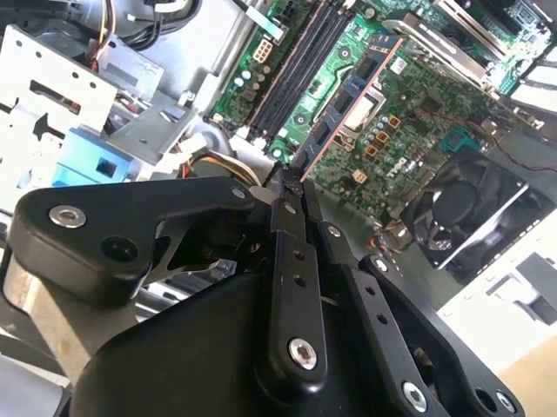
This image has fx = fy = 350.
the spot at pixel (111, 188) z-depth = 0.083 metres
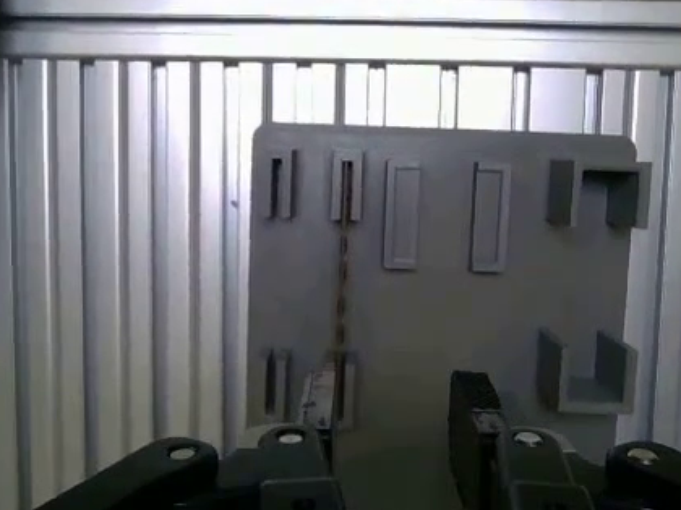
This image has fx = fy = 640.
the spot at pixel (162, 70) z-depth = 0.347 metres
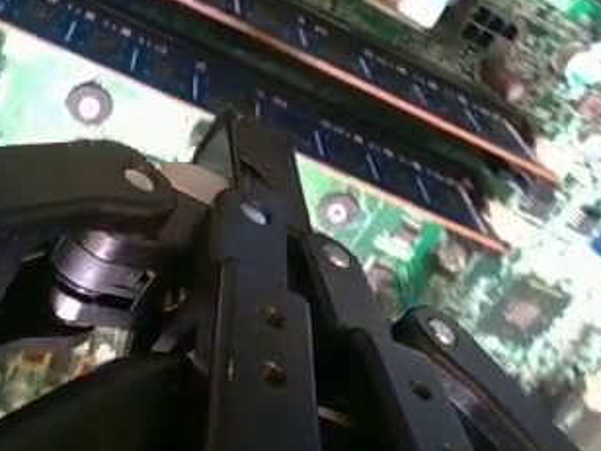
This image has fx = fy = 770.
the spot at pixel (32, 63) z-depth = 0.188 metres
